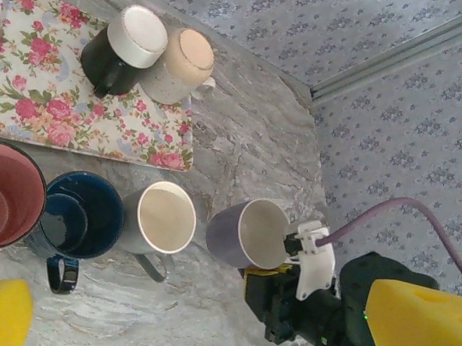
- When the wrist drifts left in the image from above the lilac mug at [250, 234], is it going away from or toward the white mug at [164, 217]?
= toward
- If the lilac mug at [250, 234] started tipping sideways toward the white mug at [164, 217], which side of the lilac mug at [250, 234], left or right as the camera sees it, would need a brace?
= left
